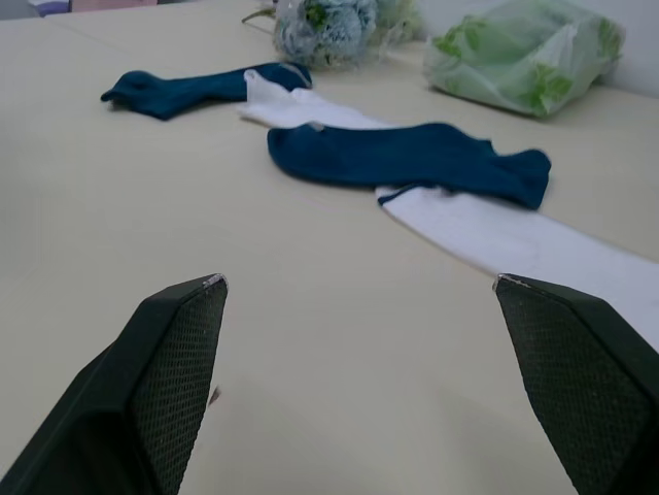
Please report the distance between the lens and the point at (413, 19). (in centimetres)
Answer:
~58.4cm.
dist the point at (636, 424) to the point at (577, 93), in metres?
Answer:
~0.461m.
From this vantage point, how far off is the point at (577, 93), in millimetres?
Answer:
~419mm.
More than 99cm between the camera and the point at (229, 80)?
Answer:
Nope.
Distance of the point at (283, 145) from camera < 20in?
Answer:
Yep.
